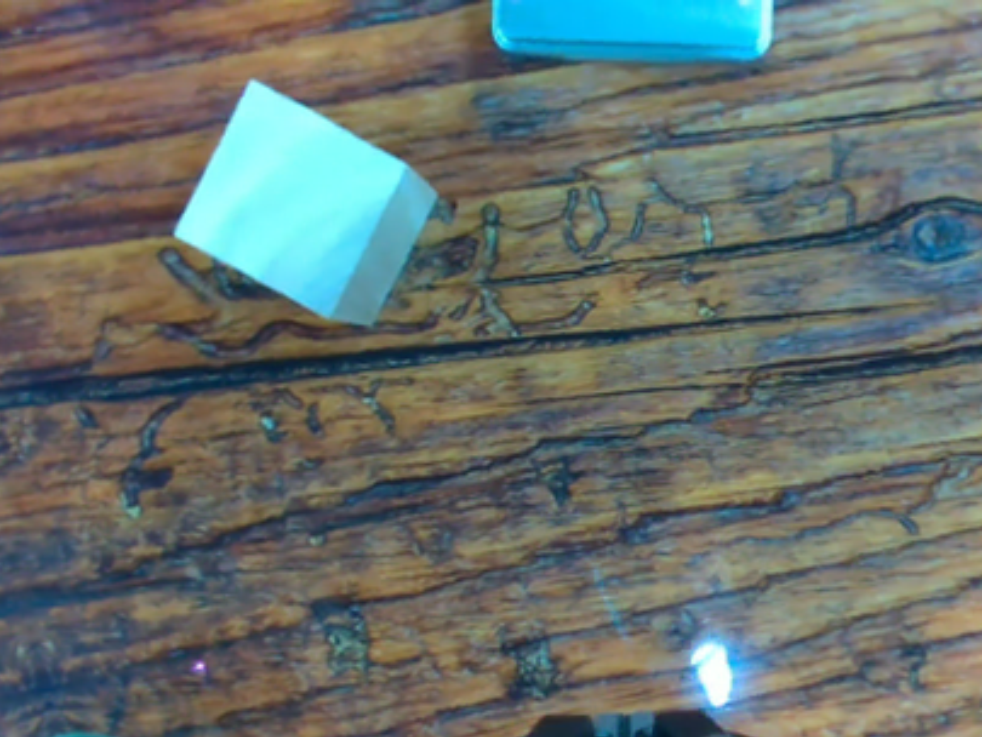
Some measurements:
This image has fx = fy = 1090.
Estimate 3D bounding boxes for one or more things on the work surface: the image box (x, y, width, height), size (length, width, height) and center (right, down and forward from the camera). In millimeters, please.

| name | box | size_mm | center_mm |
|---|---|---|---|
| white cube | [175, 80, 261, 245] | [66, 59, 60] | [-60, -55, 420] |

